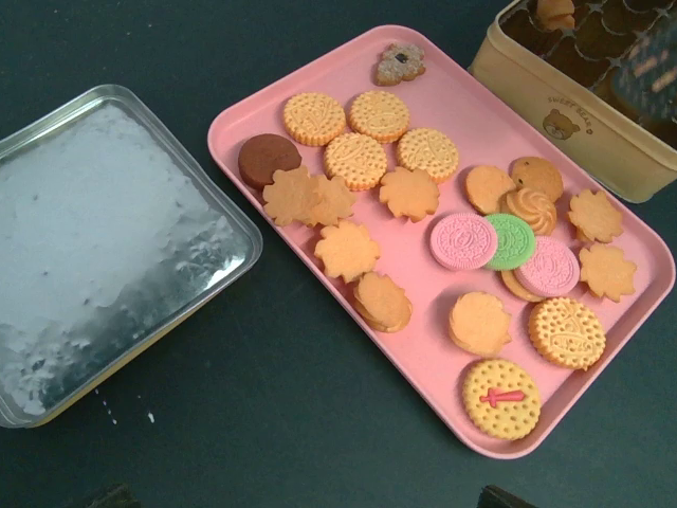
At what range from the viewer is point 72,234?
0.953ft

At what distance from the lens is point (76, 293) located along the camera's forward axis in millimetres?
275

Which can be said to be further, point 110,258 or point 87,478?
point 110,258

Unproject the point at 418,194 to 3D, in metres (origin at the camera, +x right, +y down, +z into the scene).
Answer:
(0.056, -0.042, 0.332)

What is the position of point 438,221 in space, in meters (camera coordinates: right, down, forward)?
(0.071, -0.023, 0.337)

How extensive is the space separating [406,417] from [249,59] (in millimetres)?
304

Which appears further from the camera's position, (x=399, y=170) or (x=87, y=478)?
(x=399, y=170)

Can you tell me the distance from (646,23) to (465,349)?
0.330 meters

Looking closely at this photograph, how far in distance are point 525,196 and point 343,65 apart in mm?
182

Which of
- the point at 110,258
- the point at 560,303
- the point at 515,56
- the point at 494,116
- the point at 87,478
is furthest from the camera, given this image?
the point at 494,116

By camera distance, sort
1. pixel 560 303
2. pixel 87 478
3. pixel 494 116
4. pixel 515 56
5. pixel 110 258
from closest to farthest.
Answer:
pixel 87 478 < pixel 110 258 < pixel 560 303 < pixel 515 56 < pixel 494 116

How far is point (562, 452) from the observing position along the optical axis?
287 mm

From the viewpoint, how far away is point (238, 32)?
394 millimetres

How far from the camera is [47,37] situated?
36.3cm

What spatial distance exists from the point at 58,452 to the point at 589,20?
49.4cm

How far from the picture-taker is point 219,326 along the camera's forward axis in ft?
0.937

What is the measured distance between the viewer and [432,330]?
11.93 inches

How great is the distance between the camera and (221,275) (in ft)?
0.969

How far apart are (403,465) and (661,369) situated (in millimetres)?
191

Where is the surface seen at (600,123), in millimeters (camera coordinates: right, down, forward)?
(191, -96, 351)

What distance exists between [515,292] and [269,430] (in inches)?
7.26

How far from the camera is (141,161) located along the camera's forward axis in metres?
0.321

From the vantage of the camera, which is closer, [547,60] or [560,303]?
[560,303]
